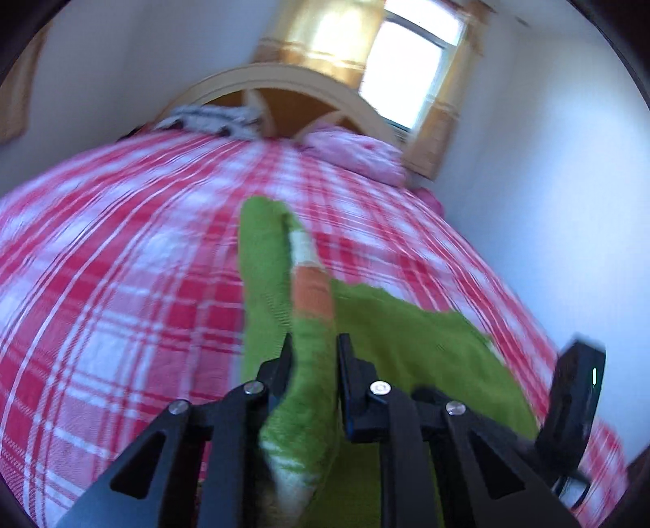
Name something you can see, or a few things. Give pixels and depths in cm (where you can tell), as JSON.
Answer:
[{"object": "grey patterned cloth", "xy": [211, 117], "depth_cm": 106.8}, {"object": "white wall", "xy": [548, 202]}, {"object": "pink pillow", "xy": [358, 154], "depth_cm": 120.7}, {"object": "cream wooden headboard", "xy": [293, 81], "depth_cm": 121.0}, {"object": "window", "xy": [406, 61]}]

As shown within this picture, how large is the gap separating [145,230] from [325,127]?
1464 mm

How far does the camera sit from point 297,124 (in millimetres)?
1390

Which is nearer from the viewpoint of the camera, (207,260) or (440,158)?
(207,260)

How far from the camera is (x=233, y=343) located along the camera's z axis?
0.673ft

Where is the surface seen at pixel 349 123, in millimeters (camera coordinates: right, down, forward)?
(198, -1002, 1404)

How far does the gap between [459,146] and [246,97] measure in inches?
64.41

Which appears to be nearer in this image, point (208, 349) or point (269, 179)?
point (208, 349)

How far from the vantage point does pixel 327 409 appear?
7.7 cm

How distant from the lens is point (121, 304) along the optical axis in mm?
190

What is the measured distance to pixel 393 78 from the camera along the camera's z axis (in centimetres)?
132.4

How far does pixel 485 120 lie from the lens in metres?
1.430

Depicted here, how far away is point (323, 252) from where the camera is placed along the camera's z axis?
392mm

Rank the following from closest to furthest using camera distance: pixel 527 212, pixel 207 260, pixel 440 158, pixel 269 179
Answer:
pixel 207 260 → pixel 269 179 → pixel 527 212 → pixel 440 158

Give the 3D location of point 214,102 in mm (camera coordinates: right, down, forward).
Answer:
(-674, -1124, 1225)

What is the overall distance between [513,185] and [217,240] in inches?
78.20

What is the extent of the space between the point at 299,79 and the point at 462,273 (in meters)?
1.465

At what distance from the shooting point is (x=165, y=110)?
1177 mm
